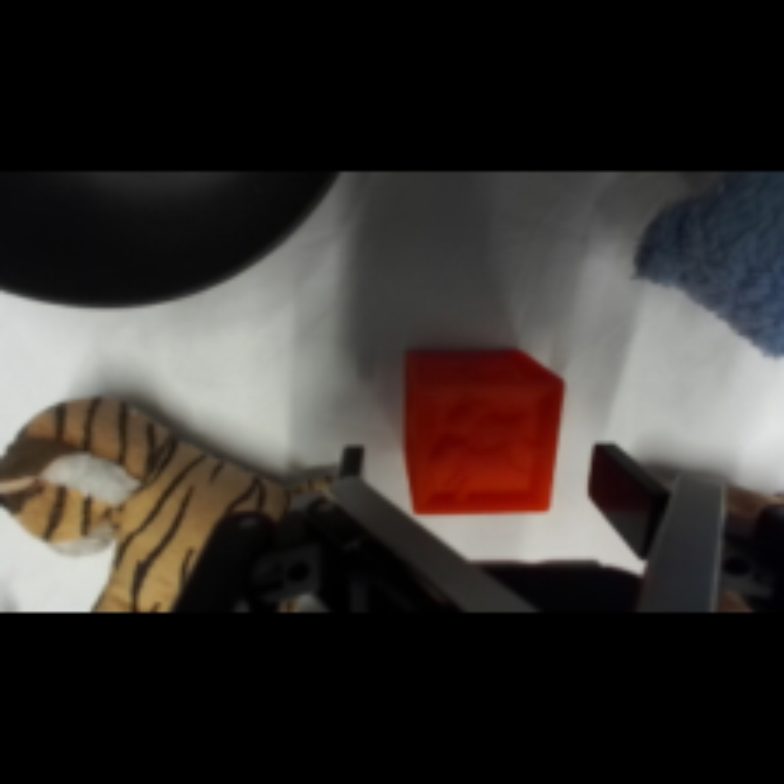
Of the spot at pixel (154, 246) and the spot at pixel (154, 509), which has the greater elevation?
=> It's the spot at pixel (154, 509).
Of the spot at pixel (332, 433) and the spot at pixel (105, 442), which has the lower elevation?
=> It's the spot at pixel (332, 433).
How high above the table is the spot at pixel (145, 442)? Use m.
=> Its height is 0.031 meters.
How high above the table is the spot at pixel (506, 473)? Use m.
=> It's 0.047 meters up.
